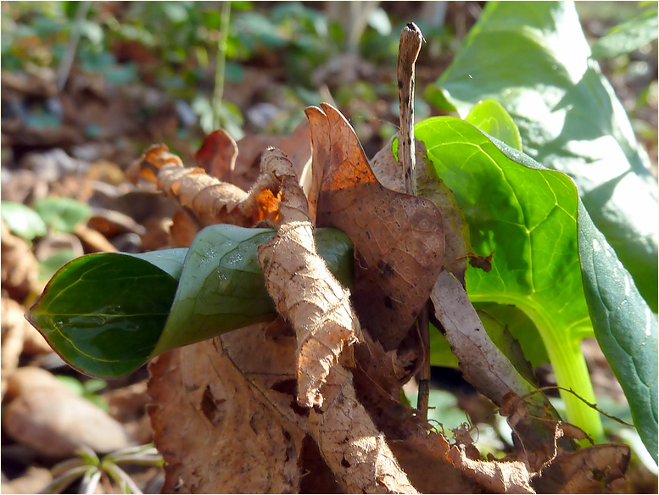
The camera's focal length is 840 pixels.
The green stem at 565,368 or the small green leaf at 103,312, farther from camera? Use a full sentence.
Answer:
Comparing the green stem at 565,368 with the small green leaf at 103,312, the object at greater depth is the green stem.
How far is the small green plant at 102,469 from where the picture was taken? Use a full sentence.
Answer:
The small green plant at 102,469 appears at a camera distance of 274 mm.
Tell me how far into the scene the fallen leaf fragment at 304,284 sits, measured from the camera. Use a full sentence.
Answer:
The distance between the lens and the fallen leaf fragment at 304,284 is 172 mm.
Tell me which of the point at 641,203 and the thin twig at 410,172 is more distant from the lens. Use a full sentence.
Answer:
In terms of distance to the camera, between the point at 641,203 and the thin twig at 410,172 the larger belongs to the point at 641,203.
